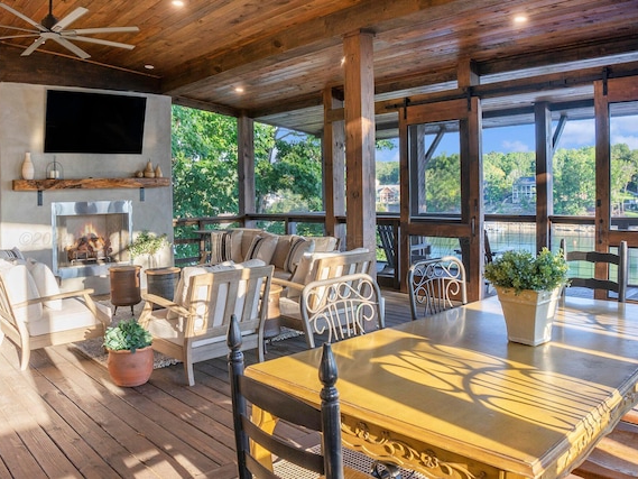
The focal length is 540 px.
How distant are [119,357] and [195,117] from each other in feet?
30.4

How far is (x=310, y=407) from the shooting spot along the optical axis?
1.18 meters

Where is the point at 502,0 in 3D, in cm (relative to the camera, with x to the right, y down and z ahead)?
(152, -198, 454)

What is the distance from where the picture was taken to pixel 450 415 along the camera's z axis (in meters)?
1.47

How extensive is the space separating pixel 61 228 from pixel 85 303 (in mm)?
3443

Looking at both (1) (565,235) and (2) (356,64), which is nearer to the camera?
(2) (356,64)

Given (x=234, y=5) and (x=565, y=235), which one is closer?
(x=234, y=5)

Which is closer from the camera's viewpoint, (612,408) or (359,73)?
(612,408)

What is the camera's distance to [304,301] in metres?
2.27

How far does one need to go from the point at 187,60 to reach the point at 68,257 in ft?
10.8

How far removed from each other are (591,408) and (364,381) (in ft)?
2.10

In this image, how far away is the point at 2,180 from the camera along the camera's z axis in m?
7.17

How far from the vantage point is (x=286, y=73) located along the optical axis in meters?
7.49

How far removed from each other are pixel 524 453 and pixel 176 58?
7.29m

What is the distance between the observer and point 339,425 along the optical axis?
1137 millimetres

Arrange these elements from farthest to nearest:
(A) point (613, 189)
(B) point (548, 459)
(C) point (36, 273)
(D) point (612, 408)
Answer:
(A) point (613, 189)
(C) point (36, 273)
(D) point (612, 408)
(B) point (548, 459)

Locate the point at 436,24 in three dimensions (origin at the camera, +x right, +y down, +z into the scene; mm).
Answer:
(1172, -2146, 5452)

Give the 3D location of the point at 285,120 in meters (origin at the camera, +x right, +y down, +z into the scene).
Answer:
(-0.61, -2.13, 9.75)

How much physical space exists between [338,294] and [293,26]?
4056mm

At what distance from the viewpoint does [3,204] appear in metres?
7.16

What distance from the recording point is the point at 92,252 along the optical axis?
7.97 m

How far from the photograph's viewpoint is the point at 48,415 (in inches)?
135

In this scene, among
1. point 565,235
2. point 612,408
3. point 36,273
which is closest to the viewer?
point 612,408
